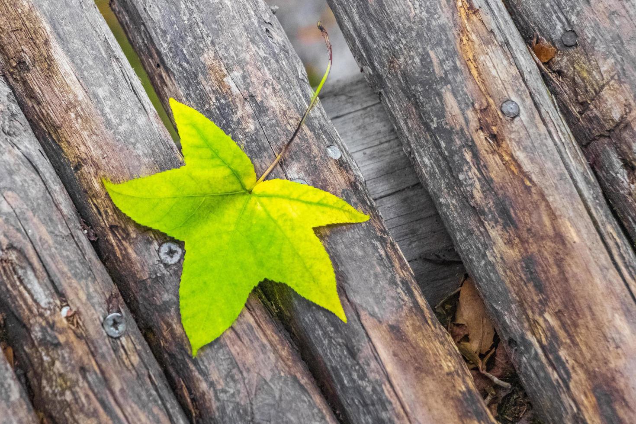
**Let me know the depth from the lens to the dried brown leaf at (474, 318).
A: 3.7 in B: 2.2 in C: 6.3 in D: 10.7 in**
D: 10.7 in

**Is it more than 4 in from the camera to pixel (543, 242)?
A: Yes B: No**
A: Yes

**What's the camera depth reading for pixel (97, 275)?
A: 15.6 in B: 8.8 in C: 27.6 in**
B: 8.8 in

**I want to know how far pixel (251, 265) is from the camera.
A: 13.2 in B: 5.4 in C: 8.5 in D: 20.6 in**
C: 8.5 in

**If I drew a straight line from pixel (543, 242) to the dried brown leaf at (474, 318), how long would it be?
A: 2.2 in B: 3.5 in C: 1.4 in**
A: 2.2 in

